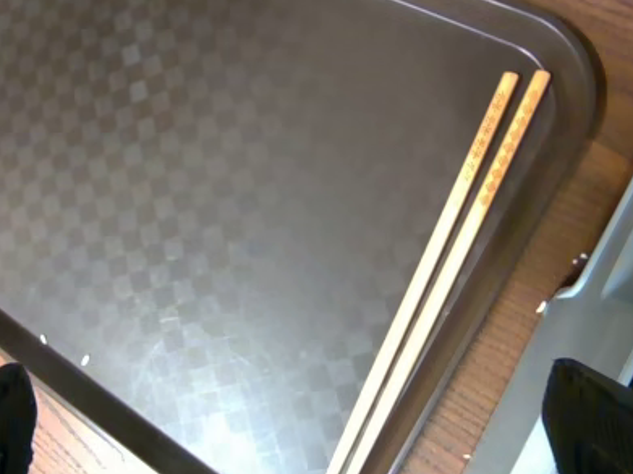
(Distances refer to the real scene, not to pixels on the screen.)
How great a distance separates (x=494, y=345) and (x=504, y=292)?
0.026 m

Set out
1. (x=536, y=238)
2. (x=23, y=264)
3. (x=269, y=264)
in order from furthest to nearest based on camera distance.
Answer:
(x=23, y=264) → (x=269, y=264) → (x=536, y=238)

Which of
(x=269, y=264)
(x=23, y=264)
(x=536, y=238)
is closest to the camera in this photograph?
(x=536, y=238)

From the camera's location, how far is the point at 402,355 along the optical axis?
26.7 centimetres

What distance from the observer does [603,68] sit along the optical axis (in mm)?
263

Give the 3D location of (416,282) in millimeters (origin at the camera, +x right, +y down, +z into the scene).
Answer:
(50, 22, 269)

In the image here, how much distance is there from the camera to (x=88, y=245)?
1.012ft

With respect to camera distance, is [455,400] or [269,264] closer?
[455,400]

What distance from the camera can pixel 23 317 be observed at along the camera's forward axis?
0.314m

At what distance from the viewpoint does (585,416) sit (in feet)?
0.291

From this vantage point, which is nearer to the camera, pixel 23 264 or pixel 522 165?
pixel 522 165

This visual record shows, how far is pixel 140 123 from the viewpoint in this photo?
0.308m

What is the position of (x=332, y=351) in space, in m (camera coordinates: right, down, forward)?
(0.008, 0.059, 0.275)

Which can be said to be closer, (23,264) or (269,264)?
(269,264)

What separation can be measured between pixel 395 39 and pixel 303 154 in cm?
7.9

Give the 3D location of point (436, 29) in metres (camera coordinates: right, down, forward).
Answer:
(0.063, -0.110, 0.279)

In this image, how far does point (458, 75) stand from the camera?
0.901ft

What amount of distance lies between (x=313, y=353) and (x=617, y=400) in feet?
0.671

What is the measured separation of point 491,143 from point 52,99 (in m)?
0.266

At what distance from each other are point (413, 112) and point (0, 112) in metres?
0.266

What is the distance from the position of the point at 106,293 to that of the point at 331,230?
0.455 feet

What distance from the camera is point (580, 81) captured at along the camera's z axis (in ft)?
0.852

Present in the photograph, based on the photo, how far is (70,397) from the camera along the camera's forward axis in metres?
0.296
